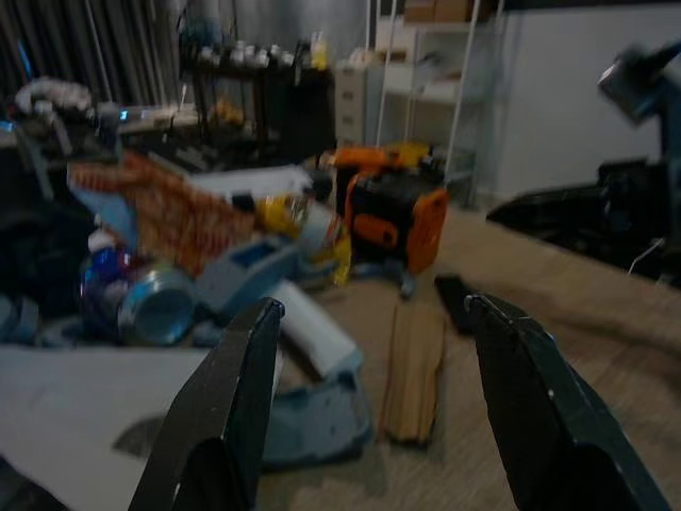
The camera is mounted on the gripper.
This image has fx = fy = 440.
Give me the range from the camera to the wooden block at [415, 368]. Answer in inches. Depth: 12.4 in.
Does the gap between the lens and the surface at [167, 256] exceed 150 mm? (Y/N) Y
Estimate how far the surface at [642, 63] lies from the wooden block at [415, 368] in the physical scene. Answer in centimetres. Close to 24.4 cm.
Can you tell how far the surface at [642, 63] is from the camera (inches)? Close to 10.3 in.
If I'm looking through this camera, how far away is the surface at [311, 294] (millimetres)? Approximately 407 mm.
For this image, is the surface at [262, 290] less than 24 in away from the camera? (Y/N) Y
